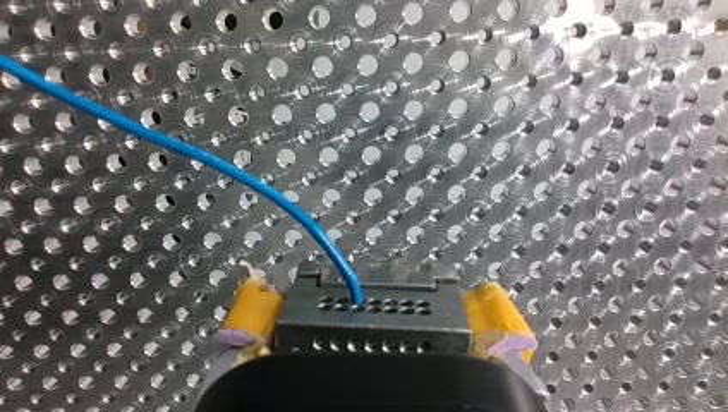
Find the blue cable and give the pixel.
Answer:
(213, 162)

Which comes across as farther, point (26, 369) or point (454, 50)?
point (26, 369)

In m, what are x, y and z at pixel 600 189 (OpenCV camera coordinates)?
(0.106, -0.014, 0.236)

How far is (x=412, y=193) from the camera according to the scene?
23.9 centimetres

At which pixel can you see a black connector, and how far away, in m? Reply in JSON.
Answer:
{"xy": [373, 327], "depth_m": 0.113}

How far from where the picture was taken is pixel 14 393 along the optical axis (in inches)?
11.09

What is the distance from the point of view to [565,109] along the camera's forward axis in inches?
8.84

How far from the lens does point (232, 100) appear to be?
226mm

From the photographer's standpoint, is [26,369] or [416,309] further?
[26,369]

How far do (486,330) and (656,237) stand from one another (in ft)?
0.535

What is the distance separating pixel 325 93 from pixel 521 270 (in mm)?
124

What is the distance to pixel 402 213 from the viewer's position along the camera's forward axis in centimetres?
24.2

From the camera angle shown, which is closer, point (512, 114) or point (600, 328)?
point (512, 114)

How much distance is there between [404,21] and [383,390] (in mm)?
168

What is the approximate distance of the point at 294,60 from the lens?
0.728ft

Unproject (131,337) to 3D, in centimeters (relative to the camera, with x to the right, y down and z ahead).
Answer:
(-12.2, 6.1, 26.9)

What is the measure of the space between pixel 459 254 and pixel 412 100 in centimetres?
7.6

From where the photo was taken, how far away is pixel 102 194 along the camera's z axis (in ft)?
0.794

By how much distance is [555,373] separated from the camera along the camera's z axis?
0.875 ft
